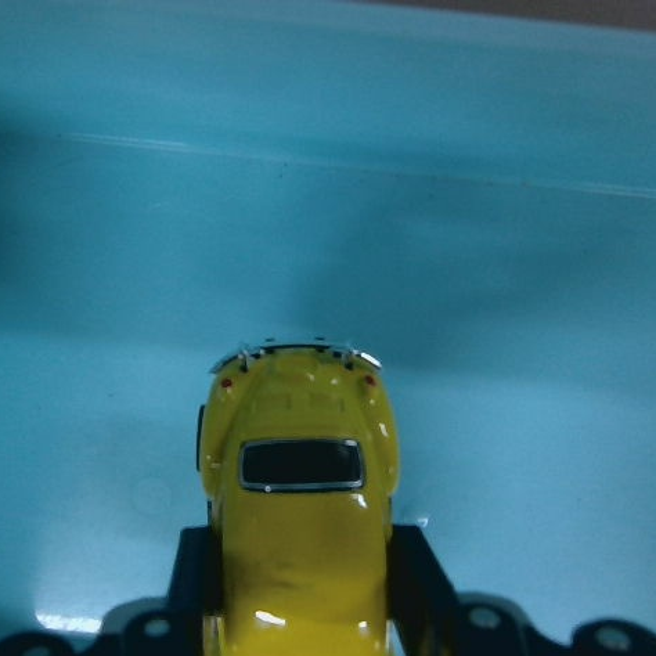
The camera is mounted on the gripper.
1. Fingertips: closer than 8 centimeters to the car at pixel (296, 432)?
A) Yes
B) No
A
